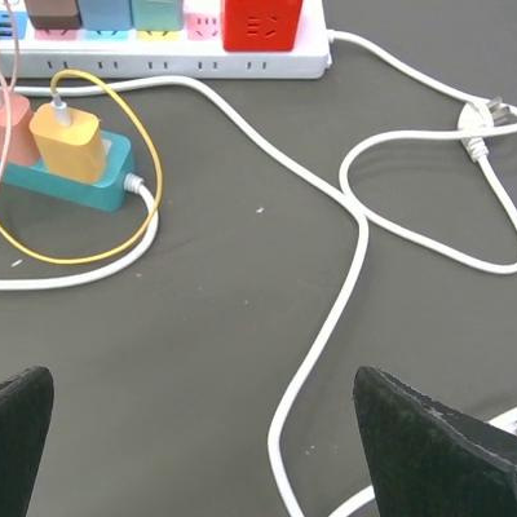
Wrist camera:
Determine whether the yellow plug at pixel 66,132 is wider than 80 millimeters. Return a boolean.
False
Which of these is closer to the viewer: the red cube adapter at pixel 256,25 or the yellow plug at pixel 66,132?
Closer: the yellow plug
